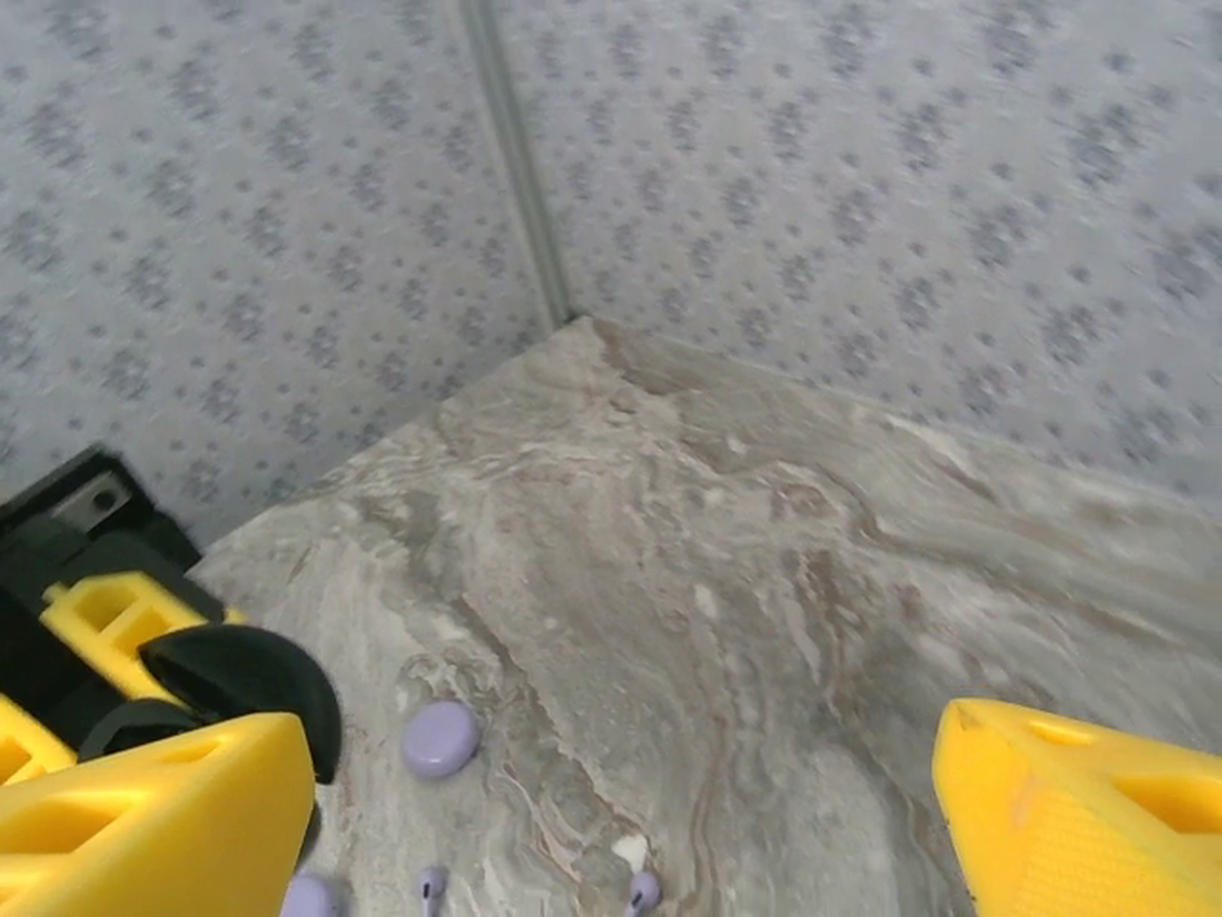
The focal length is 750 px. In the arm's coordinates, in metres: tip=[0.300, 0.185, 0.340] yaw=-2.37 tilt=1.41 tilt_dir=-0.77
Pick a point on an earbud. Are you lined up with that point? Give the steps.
Earbud: pixel (646, 889)
Where the gripper would land if lowered straight down: below the image
Gap right in the image ≈ -0.047 m
Gap up in the image ≈ 0.129 m
Image right, in the arm's axes = (cos(yaw), sin(yaw)) = (cos(-2.37), sin(-2.37)) = (-0.717, -0.697)
Image up, in the arm's axes = (-sin(yaw), cos(yaw)) = (0.697, -0.717)
Move = gap right × image right + gap up × image up = -0.047 × (-0.717, -0.697) + 0.129 × (0.697, -0.717) = (0.124, -0.060) m
New position = tip + move = (0.300, 0.185) + (0.124, -0.060) = (0.424, 0.125) m
Distance to move = √(0.124² + (-0.060)²) = 0.138 m
Lined up (within 0.02 m)? 0.138 ≥ 0.02, so no
